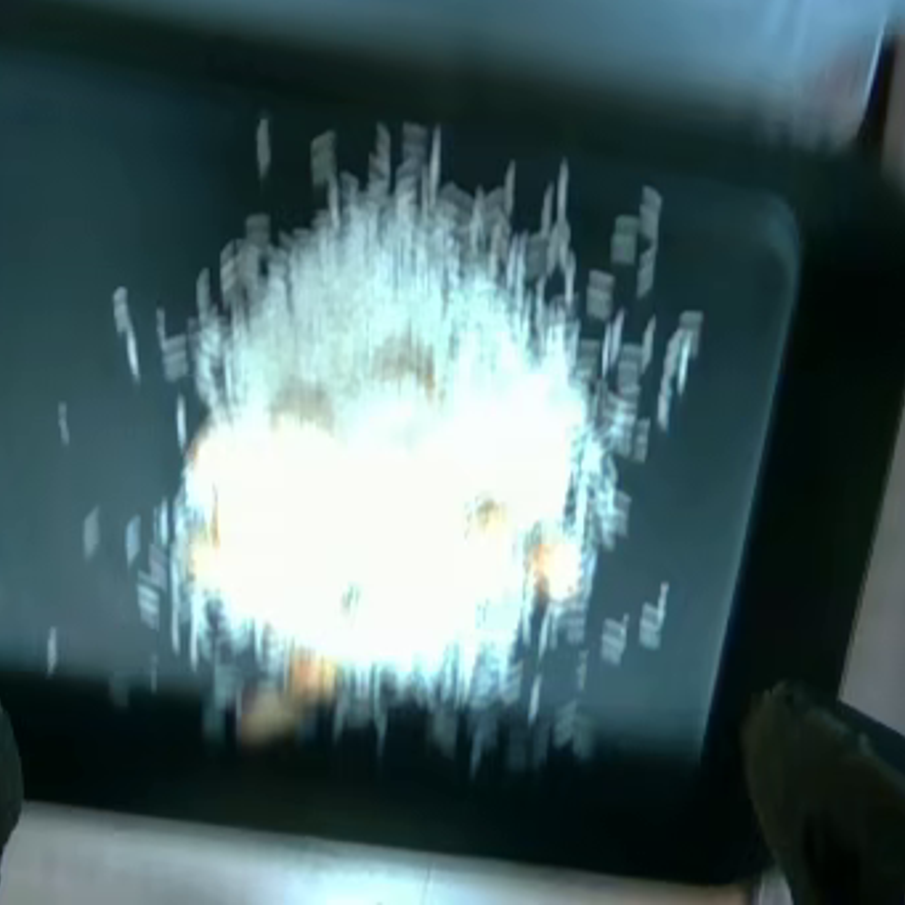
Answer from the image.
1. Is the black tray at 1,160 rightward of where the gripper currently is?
no
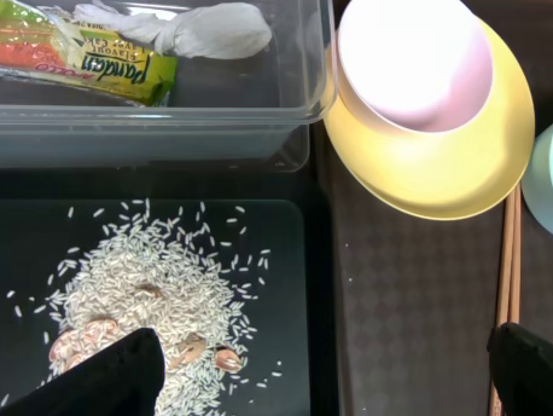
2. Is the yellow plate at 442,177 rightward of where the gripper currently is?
yes
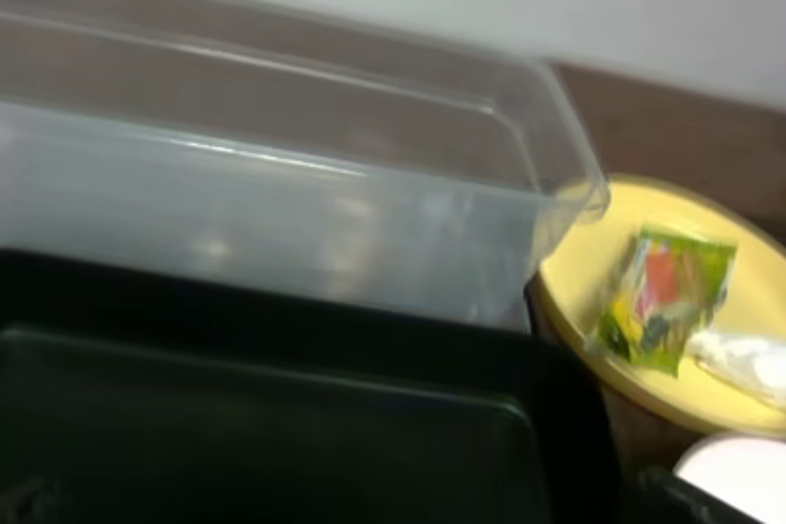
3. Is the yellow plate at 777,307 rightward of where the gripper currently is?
yes
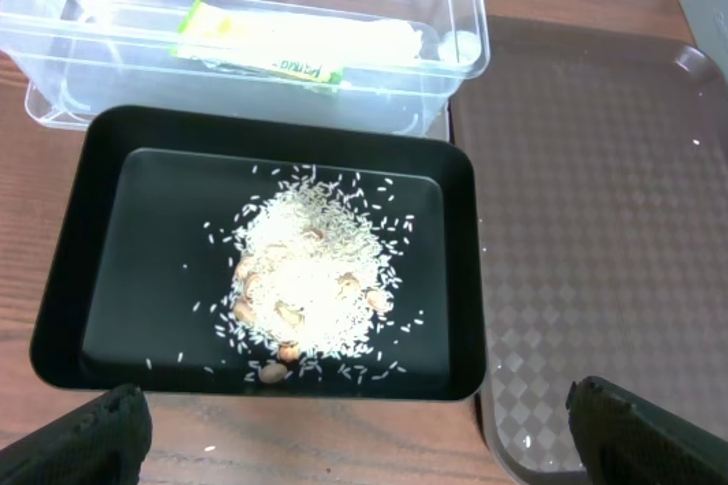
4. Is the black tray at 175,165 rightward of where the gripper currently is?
no
